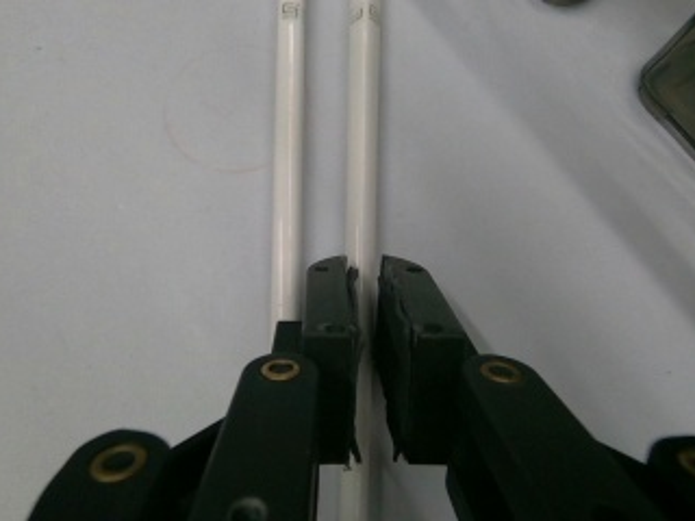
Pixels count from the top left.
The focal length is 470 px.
Please report the distance between the lens and the surface at (526, 27).
[a] 0.135 m
[b] 0.195 m
[c] 0.094 m
-> [a]
What distance is the surface at (509, 126) from the camera at?
[a] 0.126 m
[b] 0.070 m
[c] 0.228 m
-> [a]
Find the depth of the surface at (676, 331).
[a] 0.112 m
[b] 0.059 m
-> [a]
